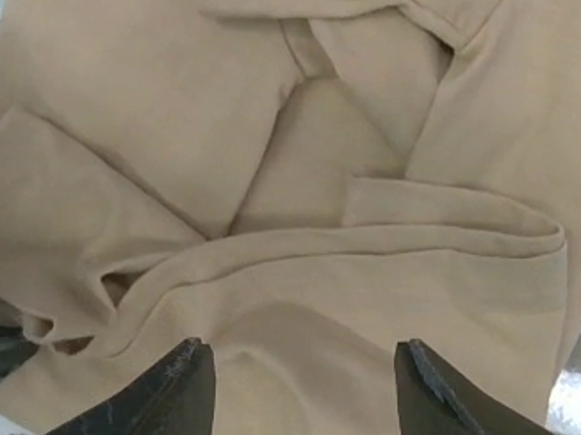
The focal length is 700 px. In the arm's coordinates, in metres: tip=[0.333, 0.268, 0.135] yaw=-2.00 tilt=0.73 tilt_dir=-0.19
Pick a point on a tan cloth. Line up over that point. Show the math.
Tan cloth: at (323, 81)
Going straight down, the gripper lands at: (368, 266)
Gap right in the image ≈ -0.017 m
Gap up in the image ≈ 0.066 m
Image right, in the arm's axes = (cos(yaw), sin(yaw)) = (cos(-2.00), sin(-2.00)) = (-0.416, -0.909)
Image up, in the arm's axes = (-sin(yaw), cos(yaw)) = (0.909, -0.416)
Move = gap right × image right + gap up × image up = -0.017 × (-0.416, -0.909) + 0.066 × (0.909, -0.416) = (0.067, -0.012) m
New position = tip + move = (0.333, 0.268) + (0.067, -0.012) = (0.400, 0.256) m
Distance to move = √(0.067² + (-0.012)²) = 0.068 m
Lined up before moving (within 0.02 m)? 0.068 ≥ 0.02, so no
